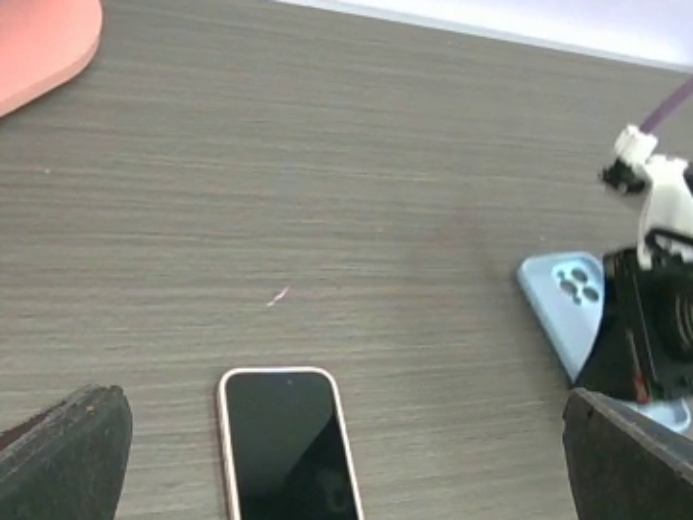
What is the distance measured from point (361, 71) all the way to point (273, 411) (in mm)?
362

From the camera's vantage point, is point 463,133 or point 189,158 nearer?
point 189,158

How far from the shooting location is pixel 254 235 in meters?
0.538

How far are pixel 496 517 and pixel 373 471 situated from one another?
86 millimetres

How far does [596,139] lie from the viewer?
764 mm

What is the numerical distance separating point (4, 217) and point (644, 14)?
2.386 feet

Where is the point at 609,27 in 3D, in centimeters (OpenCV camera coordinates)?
(30.3, -26.6, 87.9)

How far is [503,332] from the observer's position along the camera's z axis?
0.564 meters

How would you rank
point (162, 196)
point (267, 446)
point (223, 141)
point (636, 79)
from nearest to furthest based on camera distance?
point (267, 446), point (162, 196), point (223, 141), point (636, 79)

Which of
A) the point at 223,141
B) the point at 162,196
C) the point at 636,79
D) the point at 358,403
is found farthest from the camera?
the point at 636,79

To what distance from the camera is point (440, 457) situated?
48.0 cm

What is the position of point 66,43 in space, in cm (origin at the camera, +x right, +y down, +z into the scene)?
(-19.9, -15.3, 55.1)

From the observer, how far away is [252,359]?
1.566ft

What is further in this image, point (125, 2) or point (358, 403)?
point (125, 2)

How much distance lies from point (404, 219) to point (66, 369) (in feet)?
0.924

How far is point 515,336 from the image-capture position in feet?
1.857

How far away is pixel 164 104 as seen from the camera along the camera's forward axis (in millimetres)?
584

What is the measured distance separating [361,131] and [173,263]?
0.222 meters

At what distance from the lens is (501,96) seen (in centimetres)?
74.8

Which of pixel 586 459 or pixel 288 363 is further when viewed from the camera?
pixel 288 363

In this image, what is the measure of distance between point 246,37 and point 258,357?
1.037ft

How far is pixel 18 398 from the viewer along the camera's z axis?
0.413m

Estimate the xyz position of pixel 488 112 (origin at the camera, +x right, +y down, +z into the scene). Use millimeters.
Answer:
(135, -139, 725)
